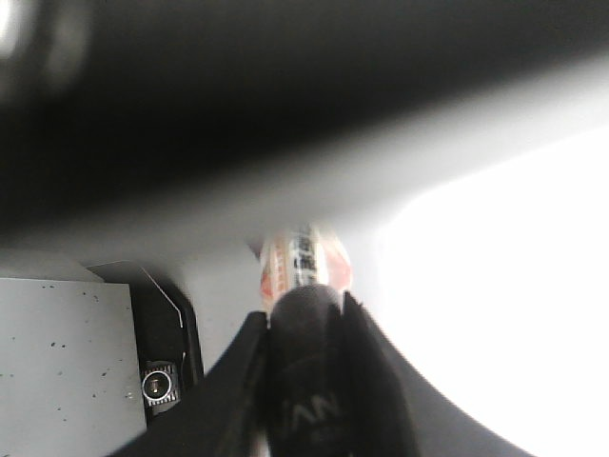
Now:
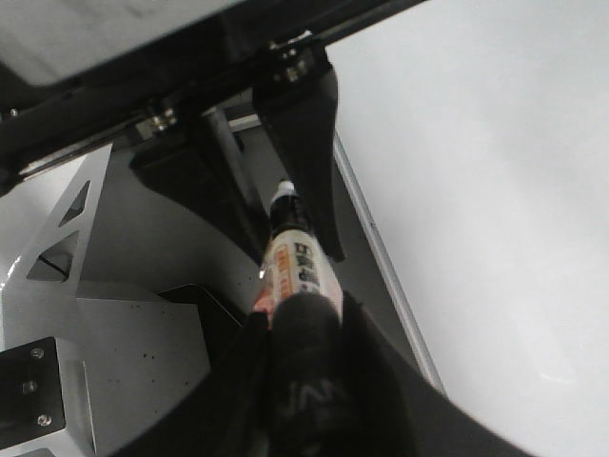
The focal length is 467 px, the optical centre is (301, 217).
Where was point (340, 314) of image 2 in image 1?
on the gripper
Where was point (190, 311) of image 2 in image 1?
[121, 293]
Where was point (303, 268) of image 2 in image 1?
moved
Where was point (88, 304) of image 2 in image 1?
out of view
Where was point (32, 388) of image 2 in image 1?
out of view
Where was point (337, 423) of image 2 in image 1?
on the gripper
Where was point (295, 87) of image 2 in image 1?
moved
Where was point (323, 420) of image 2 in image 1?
on the gripper
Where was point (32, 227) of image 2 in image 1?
out of view
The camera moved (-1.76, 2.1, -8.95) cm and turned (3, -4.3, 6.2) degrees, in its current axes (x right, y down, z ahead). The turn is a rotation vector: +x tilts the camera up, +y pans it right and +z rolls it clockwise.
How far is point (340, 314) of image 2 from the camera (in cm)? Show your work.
Same point in image 1: it moves with the camera, so can't triangulate
Depth by eye ≈ 11.4 cm
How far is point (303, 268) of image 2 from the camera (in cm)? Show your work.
Same point in image 1: it moved, so can't triangulate
Depth by eye ≈ 13.5 cm
